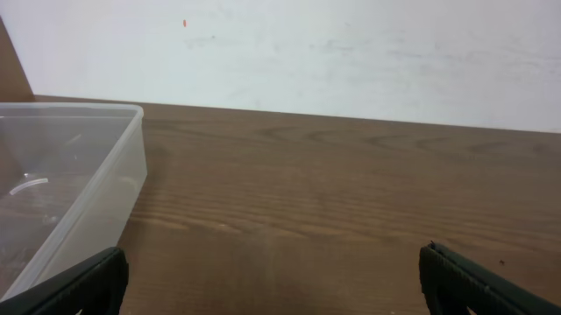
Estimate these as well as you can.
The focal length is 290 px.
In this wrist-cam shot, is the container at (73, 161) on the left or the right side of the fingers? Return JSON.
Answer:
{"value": "left"}
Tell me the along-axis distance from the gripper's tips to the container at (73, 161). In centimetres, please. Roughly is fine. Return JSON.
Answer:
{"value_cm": 28}
